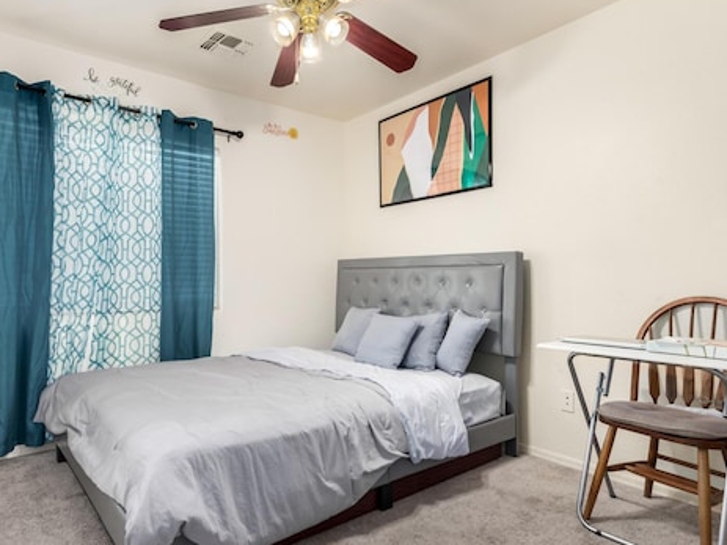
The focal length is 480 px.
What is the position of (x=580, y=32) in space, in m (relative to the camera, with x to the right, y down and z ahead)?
(1.23, -1.38, 2.92)

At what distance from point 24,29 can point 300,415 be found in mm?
2811

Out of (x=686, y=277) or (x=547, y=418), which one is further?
(x=547, y=418)

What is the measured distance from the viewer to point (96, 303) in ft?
9.69

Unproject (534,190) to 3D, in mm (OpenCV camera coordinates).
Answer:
(1059, -506, 3112)

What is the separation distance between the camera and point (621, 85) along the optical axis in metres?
2.75

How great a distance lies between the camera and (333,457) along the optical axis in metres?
1.94

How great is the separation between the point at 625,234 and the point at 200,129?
9.34 ft

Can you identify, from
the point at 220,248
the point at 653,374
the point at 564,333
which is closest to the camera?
the point at 653,374

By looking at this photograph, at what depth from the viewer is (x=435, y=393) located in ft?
8.20

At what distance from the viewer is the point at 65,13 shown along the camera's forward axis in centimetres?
261

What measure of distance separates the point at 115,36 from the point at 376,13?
1597 millimetres

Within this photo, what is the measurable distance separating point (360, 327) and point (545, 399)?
4.24 feet

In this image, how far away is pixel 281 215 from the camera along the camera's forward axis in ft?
13.3

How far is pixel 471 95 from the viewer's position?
342cm

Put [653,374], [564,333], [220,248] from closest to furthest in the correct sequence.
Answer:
[653,374]
[564,333]
[220,248]

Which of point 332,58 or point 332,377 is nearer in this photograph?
point 332,377

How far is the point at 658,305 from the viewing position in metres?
2.59

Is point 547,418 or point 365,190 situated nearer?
point 547,418

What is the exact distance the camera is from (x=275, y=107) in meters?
4.03

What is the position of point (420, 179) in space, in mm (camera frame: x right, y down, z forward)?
(423, -710, 3767)

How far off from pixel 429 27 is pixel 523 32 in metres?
0.59

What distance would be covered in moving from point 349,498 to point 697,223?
2.11m
